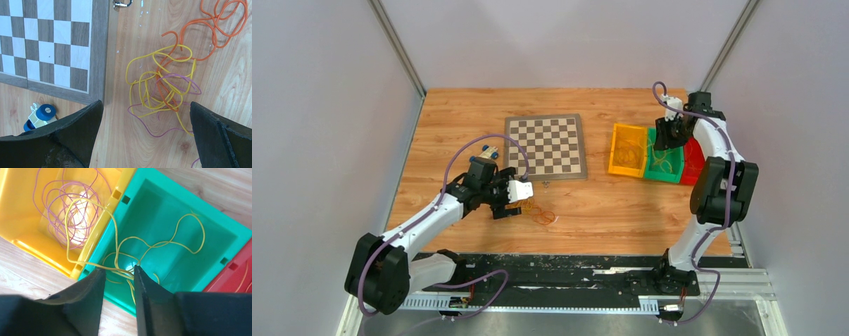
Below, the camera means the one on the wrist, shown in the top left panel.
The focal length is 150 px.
In a straight line, how far is the brown-and-cream wooden chessboard located at (47, 42) from the fingertips? Reply in plain English.
=> The Euclidean distance from the gripper fingertips to the brown-and-cream wooden chessboard located at (47, 42) is 181 mm.
